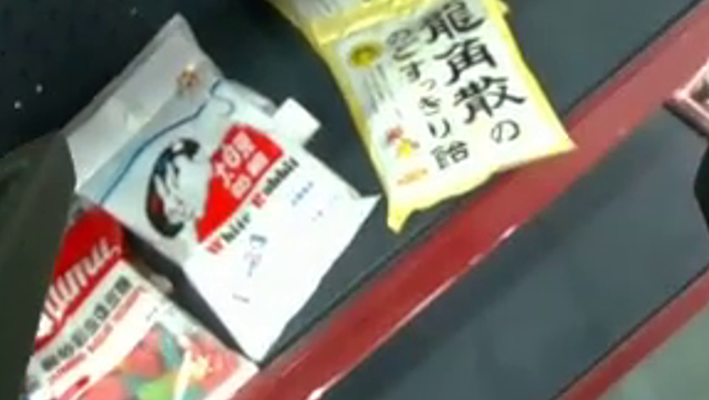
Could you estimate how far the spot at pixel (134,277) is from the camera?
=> 21.6 inches
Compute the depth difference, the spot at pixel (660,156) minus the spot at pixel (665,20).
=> 14.5 inches
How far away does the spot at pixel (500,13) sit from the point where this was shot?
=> 23.3 inches
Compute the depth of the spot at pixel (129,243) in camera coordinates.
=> 23.1 inches
